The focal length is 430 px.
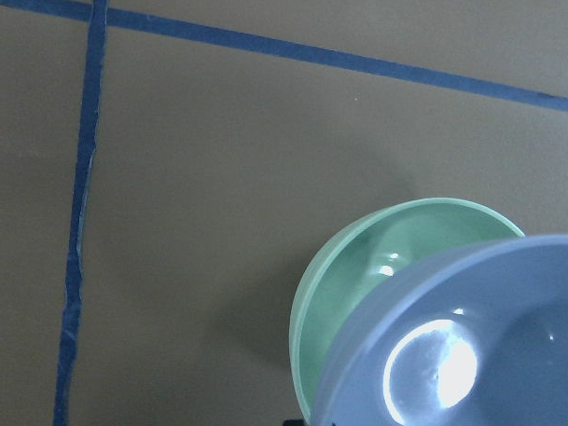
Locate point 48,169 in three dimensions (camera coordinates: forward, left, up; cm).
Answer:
(23.3, 12.8, 2.4)

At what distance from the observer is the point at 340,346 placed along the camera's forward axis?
0.596 feet

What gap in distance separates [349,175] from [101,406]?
0.202 m

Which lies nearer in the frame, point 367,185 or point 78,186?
point 78,186

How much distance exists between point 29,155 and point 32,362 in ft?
0.375

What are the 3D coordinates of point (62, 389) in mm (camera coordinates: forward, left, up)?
(243, 125, -100)

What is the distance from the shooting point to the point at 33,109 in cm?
22.9

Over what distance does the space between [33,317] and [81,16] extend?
0.166m

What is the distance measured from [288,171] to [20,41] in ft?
0.527

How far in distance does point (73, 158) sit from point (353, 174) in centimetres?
16.5

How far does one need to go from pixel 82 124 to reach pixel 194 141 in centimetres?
6.0

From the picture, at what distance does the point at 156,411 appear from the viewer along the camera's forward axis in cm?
25.7

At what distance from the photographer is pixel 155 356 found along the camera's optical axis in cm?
25.4

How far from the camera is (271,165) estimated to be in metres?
0.262

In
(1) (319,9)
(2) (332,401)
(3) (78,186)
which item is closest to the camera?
(2) (332,401)

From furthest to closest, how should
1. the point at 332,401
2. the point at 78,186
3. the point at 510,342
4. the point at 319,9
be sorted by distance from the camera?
the point at 319,9 > the point at 78,186 > the point at 510,342 > the point at 332,401

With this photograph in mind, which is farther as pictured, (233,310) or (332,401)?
(233,310)

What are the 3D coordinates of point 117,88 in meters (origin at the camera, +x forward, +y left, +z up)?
(0.238, 0.092, 0.069)

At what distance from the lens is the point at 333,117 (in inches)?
10.58

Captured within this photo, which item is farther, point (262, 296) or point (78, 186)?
point (262, 296)

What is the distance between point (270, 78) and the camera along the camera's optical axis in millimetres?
257

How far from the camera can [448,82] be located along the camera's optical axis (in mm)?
285

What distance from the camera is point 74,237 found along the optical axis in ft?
0.781
